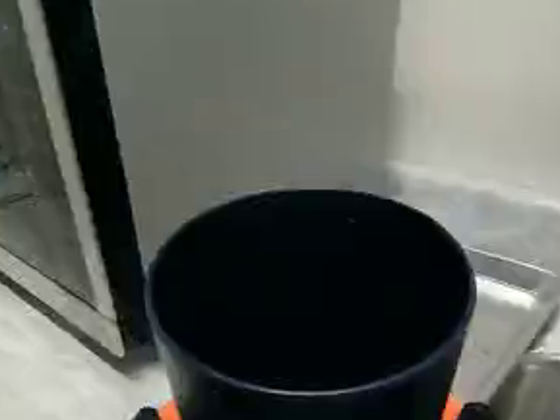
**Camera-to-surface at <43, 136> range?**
Somewhere near 31.3 centimeters.

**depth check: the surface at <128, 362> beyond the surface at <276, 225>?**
Yes.

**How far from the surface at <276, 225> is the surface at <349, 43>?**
Roughly 36.8 centimeters.

